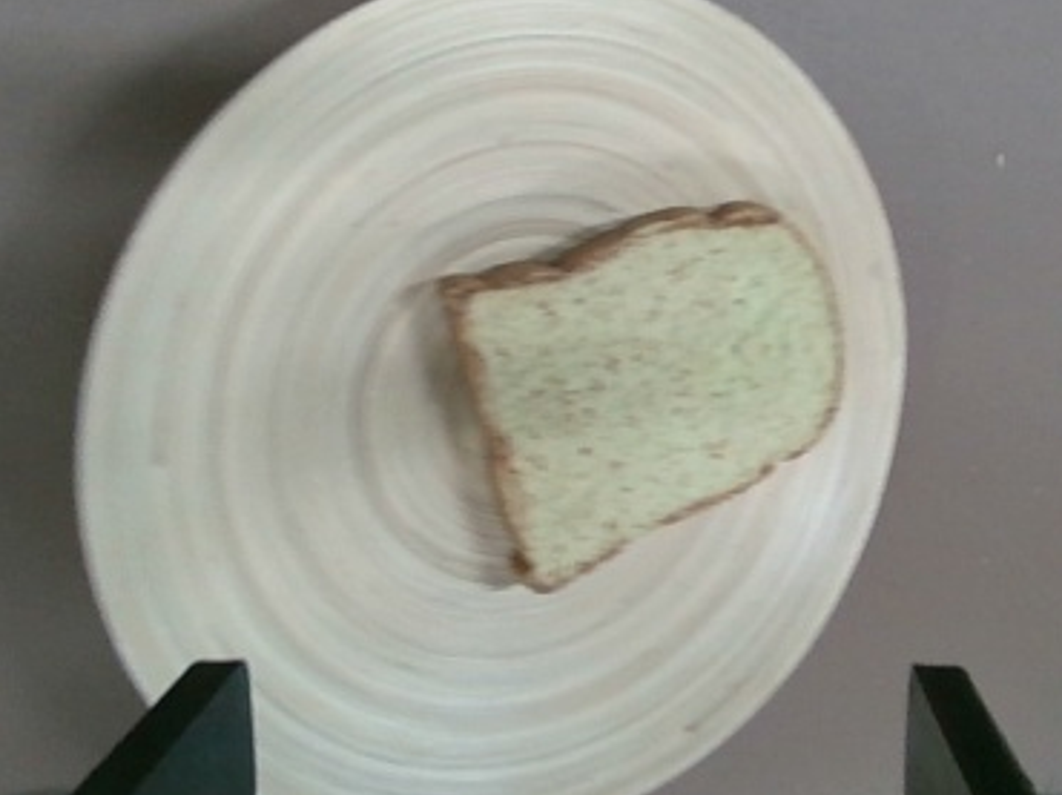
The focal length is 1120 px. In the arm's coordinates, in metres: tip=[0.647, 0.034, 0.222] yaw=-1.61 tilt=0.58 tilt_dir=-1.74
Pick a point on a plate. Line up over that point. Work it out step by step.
Plate: at (297, 474)
Going straight down, the gripper lands at: (244, 434)
Error right in the picture ≈ 0.017 m
Error up in the picture ≈ -0.017 m
Picture right, in the arm's axes = (cos(yaw), sin(yaw)) = (cos(-1.61), sin(-1.61)) = (-0.039, -0.999)
Picture up, in the arm's axes = (-sin(yaw), cos(yaw)) = (0.999, -0.039)
Move = error right × picture right + error up × picture up = 0.017 × (-0.039, -0.999) + (-0.017) × (0.999, -0.039) = (-0.018, -0.016) m
Target = tip + move = (0.647, 0.034) + (-0.018, -0.016) = (0.629, 0.018) m
Length of the move = √((-0.018)² + (-0.016)²) = 0.024 m
Already lined up (within 0.02 m)? 0.024 ≥ 0.02, so no
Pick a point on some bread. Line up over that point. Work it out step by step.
Bread: at (650, 383)
Going straight down, the gripper lands at: (244, 434)
Error right in the picture ≈ 0.138 m
Error up in the picture ≈ -0.002 m
Picture right, in the arm's axes = (cos(yaw), sin(yaw)) = (cos(-1.61), sin(-1.61)) = (-0.039, -0.999)
Picture up, in the arm's axes = (-sin(yaw), cos(yaw)) = (0.999, -0.039)
Move = error right × picture right + error up × picture up = 0.138 × (-0.039, -0.999) + (-0.002) × (0.999, -0.039) = (-0.007, -0.138) m
Target = tip + move = (0.647, 0.034) + (-0.007, -0.138) = (0.640, -0.104) m
Length of the move = √((-0.007)² + (-0.138)²) = 0.138 m
Already lined up (within 0.02 m)? 0.138 ≥ 0.02, so no
